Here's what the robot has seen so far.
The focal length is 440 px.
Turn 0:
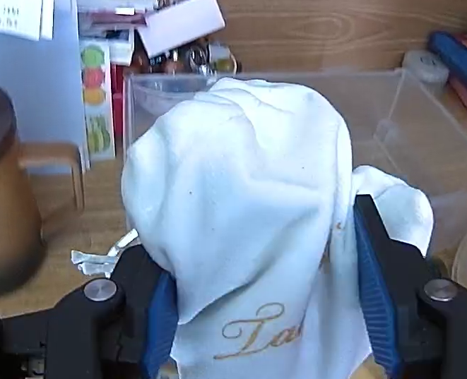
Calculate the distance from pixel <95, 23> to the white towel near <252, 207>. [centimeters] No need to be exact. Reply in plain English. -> Looks like 25 cm.
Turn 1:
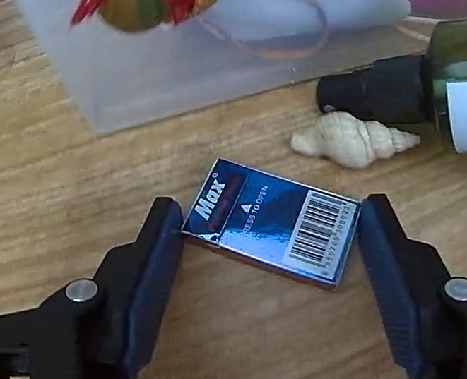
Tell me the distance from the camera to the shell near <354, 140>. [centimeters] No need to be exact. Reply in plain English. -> That's 13 cm.
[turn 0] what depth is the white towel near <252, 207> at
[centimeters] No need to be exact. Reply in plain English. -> That's 9 cm.
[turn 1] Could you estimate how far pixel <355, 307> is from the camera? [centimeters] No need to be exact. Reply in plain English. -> Depth: 12 cm.
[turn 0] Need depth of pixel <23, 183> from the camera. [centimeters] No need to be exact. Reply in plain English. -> I'd say 23 cm.
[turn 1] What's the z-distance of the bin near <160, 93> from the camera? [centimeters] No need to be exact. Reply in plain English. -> The depth is 14 cm.
